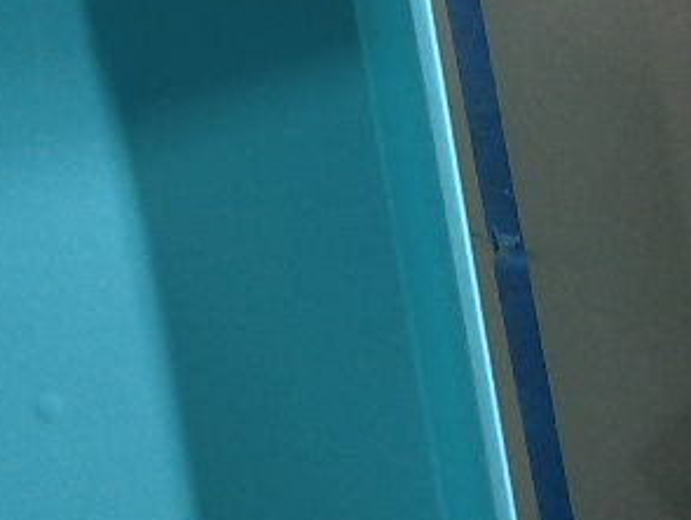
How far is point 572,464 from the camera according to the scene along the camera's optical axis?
1.095 feet

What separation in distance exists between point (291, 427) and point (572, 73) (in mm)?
135

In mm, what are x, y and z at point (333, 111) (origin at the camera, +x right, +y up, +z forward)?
(-3, 44, 321)

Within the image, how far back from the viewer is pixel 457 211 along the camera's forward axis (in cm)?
22.1

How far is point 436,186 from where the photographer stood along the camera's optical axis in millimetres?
230

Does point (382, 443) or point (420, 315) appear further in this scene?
point (382, 443)

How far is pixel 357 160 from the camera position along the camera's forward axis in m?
0.32

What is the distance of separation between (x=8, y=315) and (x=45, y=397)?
0.03 meters

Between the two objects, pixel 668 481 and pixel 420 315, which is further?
pixel 668 481

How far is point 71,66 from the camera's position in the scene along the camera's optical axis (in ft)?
1.05

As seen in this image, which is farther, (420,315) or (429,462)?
(429,462)

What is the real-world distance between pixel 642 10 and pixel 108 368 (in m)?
0.19

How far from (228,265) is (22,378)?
0.234 feet

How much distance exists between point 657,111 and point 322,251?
10.7cm

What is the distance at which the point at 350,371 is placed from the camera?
330 millimetres

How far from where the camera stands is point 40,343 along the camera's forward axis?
32.8cm

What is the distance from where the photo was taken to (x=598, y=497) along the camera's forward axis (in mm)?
335

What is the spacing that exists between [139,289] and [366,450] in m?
0.08

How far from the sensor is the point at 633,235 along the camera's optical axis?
32.6cm

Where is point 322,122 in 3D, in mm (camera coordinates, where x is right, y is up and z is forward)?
(-7, 41, 322)

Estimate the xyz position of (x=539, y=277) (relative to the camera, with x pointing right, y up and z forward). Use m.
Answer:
(0.058, -0.005, 0.328)
